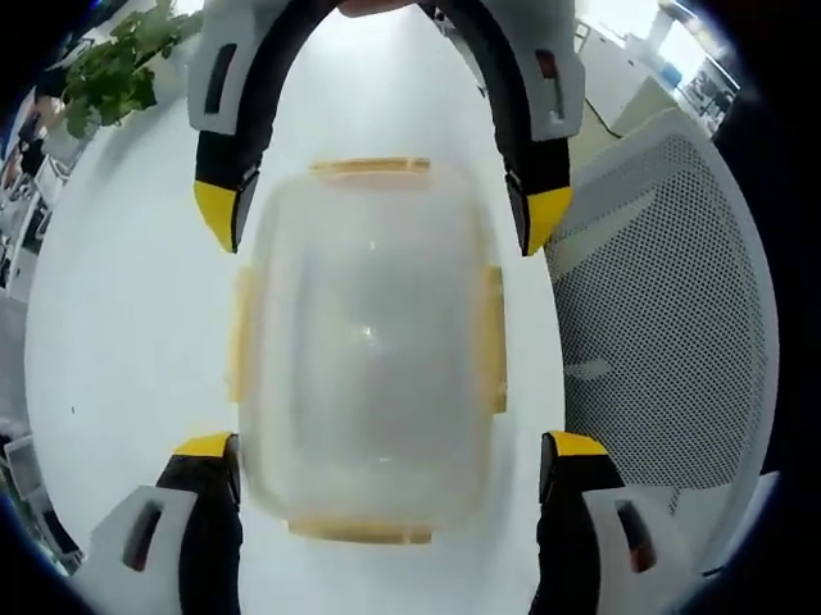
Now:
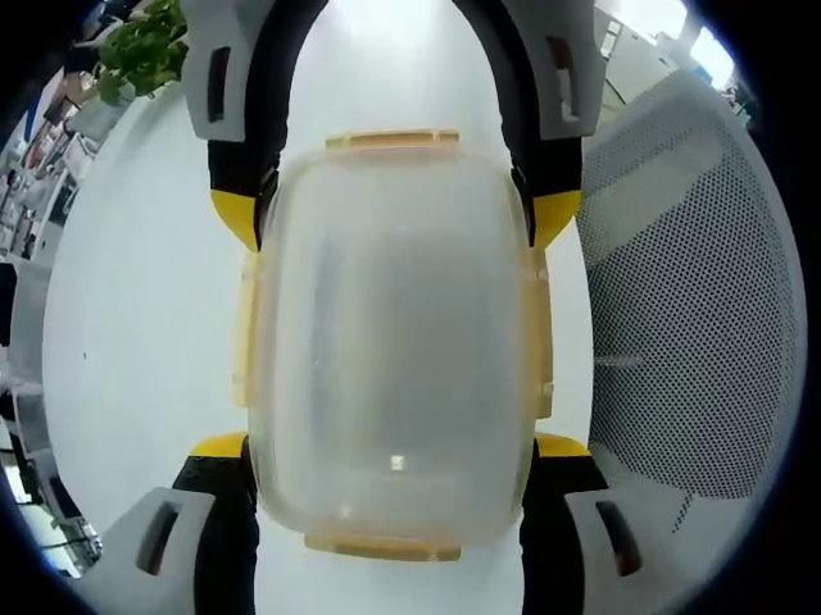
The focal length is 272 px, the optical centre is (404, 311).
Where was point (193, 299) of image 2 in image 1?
[179, 373]
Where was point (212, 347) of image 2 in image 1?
[207, 423]
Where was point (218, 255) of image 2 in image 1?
[199, 330]
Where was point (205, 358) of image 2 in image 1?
[203, 432]
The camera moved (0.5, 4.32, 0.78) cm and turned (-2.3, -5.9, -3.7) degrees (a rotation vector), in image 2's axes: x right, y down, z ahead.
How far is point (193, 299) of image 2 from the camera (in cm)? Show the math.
Match in image 1: (179, 373)
Lens distortion: too large to triangulate
Depth by eye ≈ 17.6 cm
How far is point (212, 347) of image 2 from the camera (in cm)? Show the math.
Match in image 1: (207, 423)
Lens distortion: too large to triangulate
Depth by eye ≈ 16.7 cm
